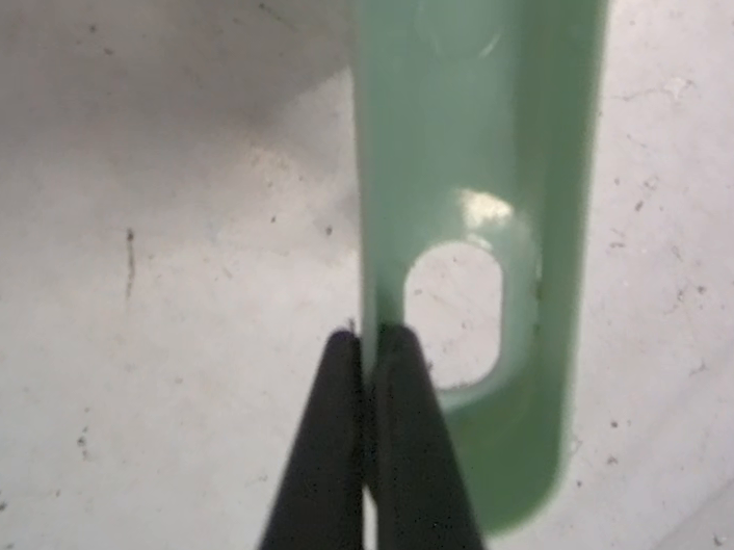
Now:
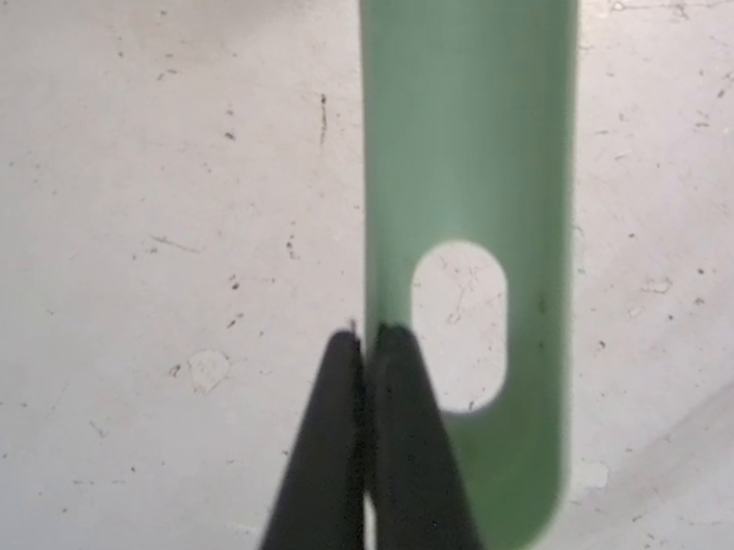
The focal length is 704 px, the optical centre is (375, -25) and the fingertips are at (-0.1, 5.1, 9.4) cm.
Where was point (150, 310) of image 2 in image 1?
out of view
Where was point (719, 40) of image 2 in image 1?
[638, 140]
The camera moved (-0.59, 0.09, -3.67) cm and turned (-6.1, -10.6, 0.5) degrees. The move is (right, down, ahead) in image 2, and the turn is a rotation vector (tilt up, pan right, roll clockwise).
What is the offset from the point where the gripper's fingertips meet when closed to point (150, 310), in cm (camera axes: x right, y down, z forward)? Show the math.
In image 1: out of view, so can't triangulate
Depth ≈ 19.3 cm
Right of the camera ≈ -6.2 cm
Down from the camera ≈ 8.6 cm
Offset = (right, down, depth) - fingertips = (-6.2, 8.6, 19.3) - (-0.1, 5.1, 9.4) = (-6.1, 3.5, 9.9) cm
If I closed now, would that point be between the fingertips? no
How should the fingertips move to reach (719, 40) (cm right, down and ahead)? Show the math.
In image 1: (638, 140)
Lens distortion: small
With the camera's turn undone = (638, 140) rotated by (6.1, 10.6, -0.5) degrees = (793, 71)
Shift in x = 793 - 719 = 74 px
Pixels from centre = 793 - 375 = 418 px
Depth = (focal length * move right - pixels from centre * move ahead) / shift = (704 * (-0.59) - 418 * (-3.67)) / 74 = (-415.36 - (-1534.06)) / 74 = 1118.7 / 74 = 15.1 cm
Right of the camera = (x - centre x) * depth / focal length = (719 - 375) * 15.1 / 704 = 7.4 cm
Down from the camera = (y - centre y) * depth / focal length = (40 - (-25)) * 15.1 / 704 = 1.4 cm
Offset = (right, down, depth) - fingertips = (7.4, 1.4, 15.1) - (-0.1, 5.1, 9.4) = (7.5, -3.7, 5.7) cm
If I closed now, would that point be between the fingertips? no
